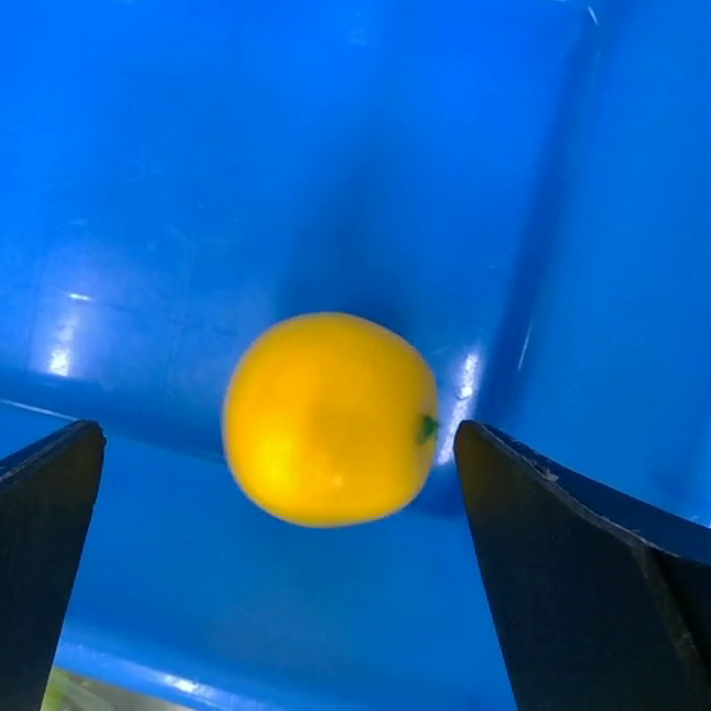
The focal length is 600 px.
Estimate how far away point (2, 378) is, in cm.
30.3
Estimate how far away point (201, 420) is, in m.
0.291
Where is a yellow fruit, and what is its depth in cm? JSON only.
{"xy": [331, 399], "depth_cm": 20.1}
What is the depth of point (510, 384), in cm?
26.2
